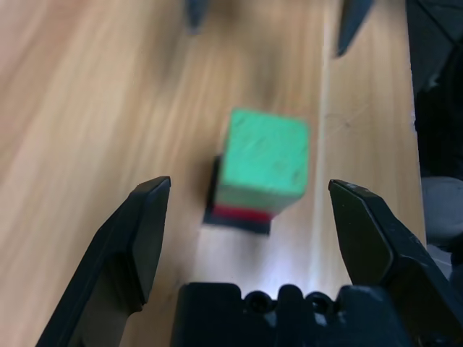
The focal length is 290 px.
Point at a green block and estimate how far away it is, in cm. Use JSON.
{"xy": [264, 166], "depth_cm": 14.0}
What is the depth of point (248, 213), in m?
0.185
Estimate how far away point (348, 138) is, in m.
0.235
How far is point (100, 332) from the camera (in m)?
0.068
